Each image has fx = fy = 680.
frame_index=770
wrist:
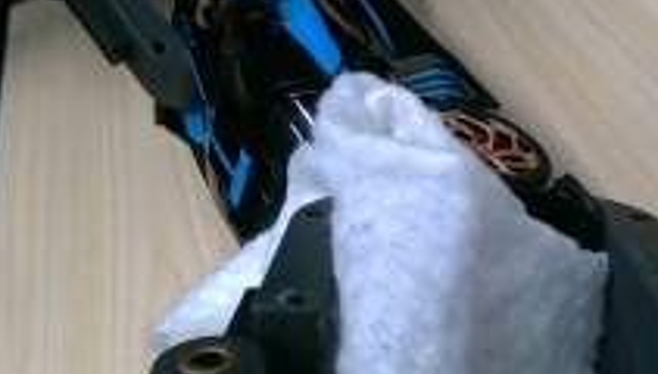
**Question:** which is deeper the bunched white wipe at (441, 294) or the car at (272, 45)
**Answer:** the car

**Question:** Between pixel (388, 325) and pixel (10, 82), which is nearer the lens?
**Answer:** pixel (388, 325)

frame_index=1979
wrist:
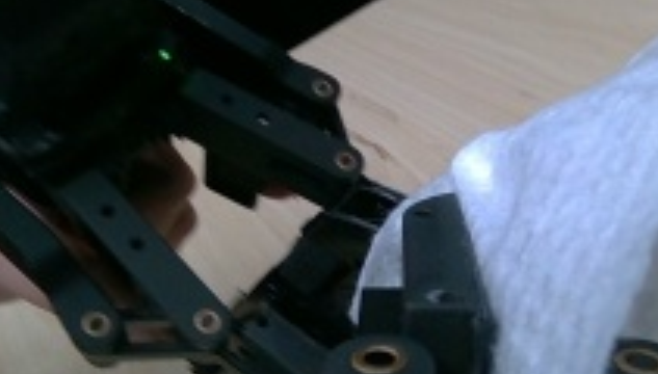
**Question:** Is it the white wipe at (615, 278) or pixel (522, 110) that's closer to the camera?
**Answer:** the white wipe at (615, 278)

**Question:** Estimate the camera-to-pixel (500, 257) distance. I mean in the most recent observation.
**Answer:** 3.3 inches

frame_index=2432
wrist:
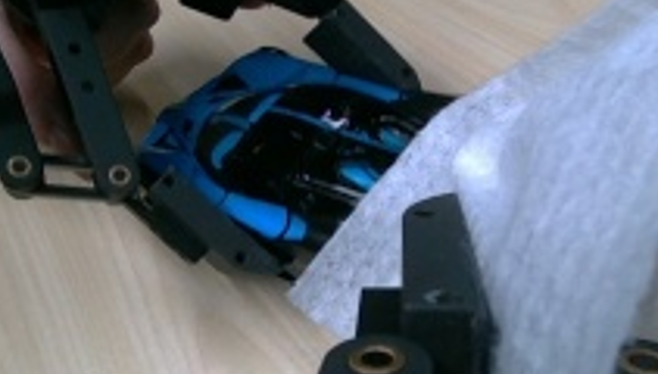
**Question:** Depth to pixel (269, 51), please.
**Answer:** 9.2 inches

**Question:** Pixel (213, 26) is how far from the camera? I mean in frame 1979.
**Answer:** 7.0 inches

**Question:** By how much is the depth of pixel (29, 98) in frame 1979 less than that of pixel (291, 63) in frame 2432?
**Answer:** 3.0 inches

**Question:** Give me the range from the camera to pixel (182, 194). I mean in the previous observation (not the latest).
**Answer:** 8.5 inches

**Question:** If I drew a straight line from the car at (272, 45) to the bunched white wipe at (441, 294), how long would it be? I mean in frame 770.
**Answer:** 4.1 inches

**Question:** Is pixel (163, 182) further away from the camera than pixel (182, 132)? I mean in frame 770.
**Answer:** yes

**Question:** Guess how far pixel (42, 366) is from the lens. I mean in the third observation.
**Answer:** 8.5 inches

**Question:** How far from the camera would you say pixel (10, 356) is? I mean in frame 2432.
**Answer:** 8.7 inches

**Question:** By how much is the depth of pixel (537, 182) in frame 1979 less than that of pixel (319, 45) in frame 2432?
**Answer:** 5.2 inches

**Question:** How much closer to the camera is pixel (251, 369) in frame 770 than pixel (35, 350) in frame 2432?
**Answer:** 6.0 inches

